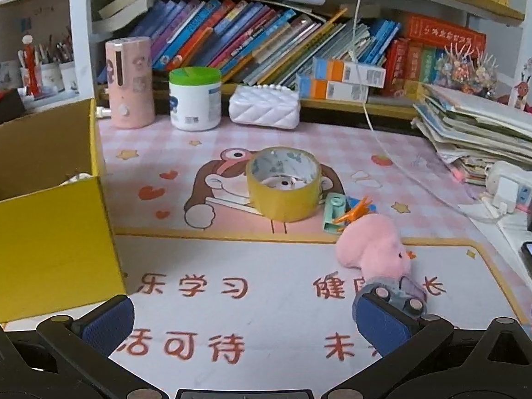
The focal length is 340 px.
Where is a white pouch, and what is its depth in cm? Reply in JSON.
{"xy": [264, 107], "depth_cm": 59.0}
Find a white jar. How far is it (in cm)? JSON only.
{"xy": [195, 98], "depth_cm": 56.1}
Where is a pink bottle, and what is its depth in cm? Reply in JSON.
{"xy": [129, 83], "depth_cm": 56.0}
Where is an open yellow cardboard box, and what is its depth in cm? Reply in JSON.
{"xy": [2, 237], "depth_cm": 20.7}
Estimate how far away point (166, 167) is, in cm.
49.2
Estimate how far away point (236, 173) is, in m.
0.484
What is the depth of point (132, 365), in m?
0.236
